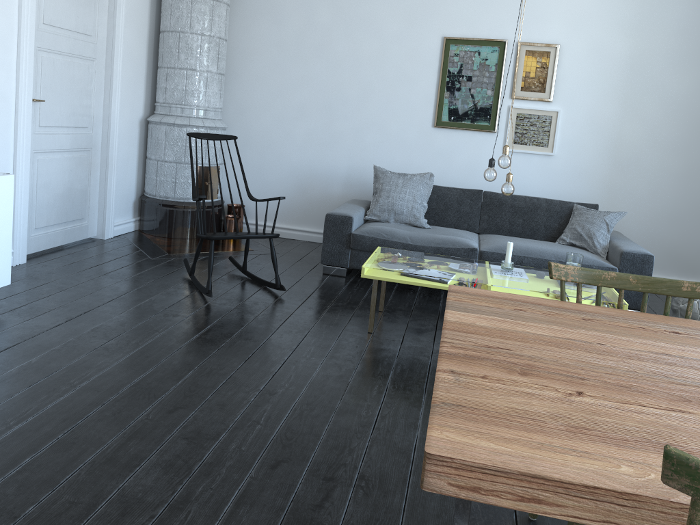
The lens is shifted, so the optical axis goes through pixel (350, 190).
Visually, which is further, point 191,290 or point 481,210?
point 481,210

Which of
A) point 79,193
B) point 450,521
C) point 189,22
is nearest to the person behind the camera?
point 450,521

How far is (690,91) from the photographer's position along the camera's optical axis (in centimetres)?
508

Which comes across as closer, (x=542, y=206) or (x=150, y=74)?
(x=542, y=206)

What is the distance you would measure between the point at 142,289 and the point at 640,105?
4261 mm

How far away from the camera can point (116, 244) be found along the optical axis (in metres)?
4.97

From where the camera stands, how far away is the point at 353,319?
3.66 meters

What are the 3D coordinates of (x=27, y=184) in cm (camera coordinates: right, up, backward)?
(-220, 4, -411)

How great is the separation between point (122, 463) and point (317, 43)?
14.3 ft

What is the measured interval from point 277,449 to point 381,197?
301 cm

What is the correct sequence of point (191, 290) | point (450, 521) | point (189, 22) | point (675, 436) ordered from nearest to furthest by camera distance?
point (675, 436) → point (450, 521) → point (191, 290) → point (189, 22)

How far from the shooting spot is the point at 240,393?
8.41 ft

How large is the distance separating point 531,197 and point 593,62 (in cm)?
131

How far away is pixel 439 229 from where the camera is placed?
493 centimetres

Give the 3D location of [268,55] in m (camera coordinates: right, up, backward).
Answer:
(-0.78, 1.29, -5.77)

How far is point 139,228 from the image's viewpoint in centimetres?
562

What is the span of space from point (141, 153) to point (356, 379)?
11.8 feet

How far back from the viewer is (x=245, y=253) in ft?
14.2

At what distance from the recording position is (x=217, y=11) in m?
5.36

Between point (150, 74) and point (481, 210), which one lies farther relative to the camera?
point (150, 74)

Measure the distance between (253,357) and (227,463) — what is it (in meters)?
0.91

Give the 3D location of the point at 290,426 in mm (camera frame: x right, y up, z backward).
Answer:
(-229, -914, -2329)

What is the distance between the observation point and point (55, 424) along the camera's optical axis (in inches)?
85.9
